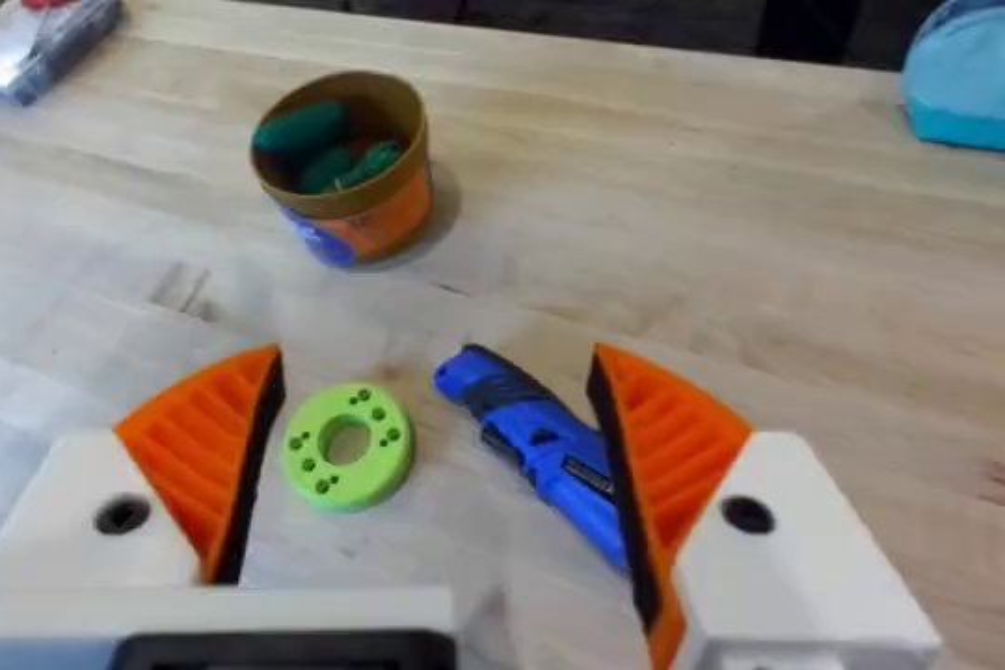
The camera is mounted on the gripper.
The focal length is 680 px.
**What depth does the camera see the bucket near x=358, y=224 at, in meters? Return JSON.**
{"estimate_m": 0.507}

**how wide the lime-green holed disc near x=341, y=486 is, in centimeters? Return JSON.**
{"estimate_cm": 9.0}

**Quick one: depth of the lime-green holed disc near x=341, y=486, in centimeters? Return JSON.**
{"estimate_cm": 45.0}

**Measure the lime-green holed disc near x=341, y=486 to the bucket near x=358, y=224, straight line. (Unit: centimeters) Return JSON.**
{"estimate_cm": 19.1}

